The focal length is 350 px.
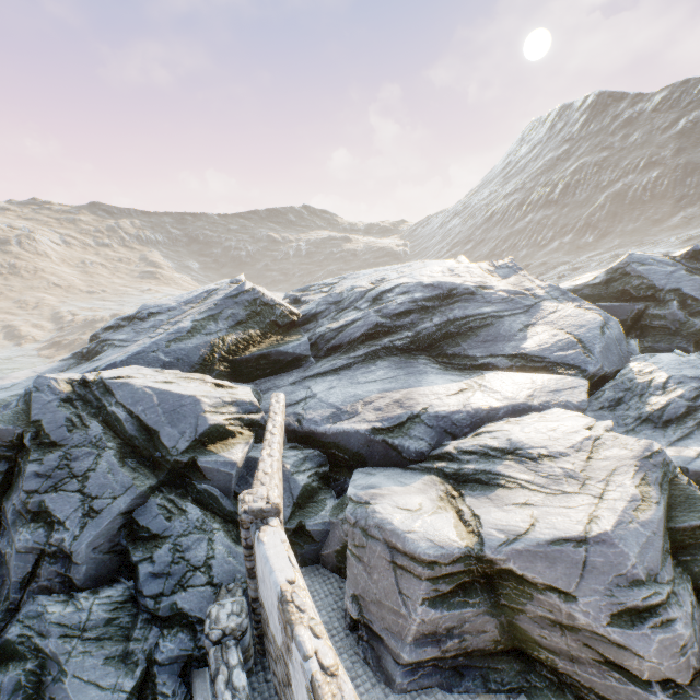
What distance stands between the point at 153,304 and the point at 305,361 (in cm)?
859

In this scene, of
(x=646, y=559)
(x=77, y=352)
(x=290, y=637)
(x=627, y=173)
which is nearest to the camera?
(x=290, y=637)

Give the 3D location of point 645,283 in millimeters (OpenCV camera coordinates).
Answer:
(14938, -3341, 17672)

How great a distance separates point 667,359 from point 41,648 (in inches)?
769

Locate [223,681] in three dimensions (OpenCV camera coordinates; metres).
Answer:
(-1.98, 5.21, 5.49)

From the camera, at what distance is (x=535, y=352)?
13062 millimetres

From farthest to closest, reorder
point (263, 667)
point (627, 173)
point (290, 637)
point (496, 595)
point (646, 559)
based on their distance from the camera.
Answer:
point (627, 173)
point (263, 667)
point (496, 595)
point (646, 559)
point (290, 637)

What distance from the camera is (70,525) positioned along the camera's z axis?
7.05 meters

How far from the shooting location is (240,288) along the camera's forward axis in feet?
51.2

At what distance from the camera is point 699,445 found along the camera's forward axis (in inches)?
396

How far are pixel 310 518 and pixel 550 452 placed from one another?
5841 millimetres

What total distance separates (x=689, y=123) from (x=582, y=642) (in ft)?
344

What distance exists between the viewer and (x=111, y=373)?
9812 mm

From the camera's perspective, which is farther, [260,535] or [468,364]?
[468,364]

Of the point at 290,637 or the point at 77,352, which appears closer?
the point at 290,637

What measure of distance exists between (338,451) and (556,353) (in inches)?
344

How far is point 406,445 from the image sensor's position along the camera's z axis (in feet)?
30.5

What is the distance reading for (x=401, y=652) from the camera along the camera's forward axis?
6.16m

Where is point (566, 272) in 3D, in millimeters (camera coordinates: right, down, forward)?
(35778, -12771, 57969)

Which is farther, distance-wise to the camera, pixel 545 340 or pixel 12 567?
pixel 545 340

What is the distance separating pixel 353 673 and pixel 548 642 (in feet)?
11.3

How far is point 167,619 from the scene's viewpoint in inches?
267

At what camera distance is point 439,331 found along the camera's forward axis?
1495 centimetres
